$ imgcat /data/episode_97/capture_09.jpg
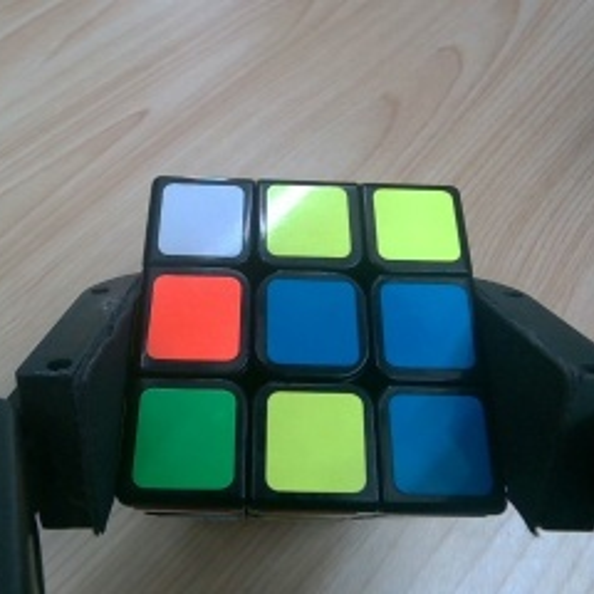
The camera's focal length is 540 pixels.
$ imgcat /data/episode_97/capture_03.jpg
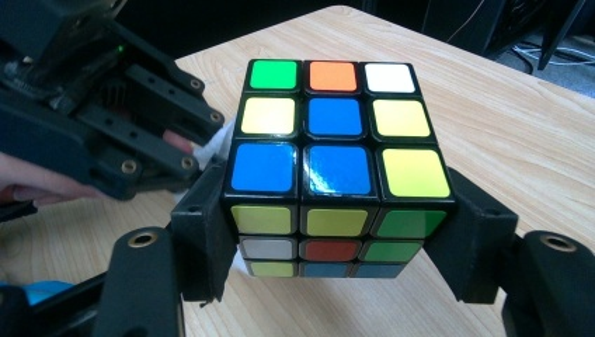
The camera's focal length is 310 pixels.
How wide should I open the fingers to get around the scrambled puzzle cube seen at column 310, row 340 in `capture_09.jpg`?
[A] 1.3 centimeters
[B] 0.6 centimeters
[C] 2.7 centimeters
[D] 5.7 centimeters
[D] 5.7 centimeters
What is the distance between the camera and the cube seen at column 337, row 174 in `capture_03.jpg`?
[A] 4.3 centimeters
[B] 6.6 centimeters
[B] 6.6 centimeters
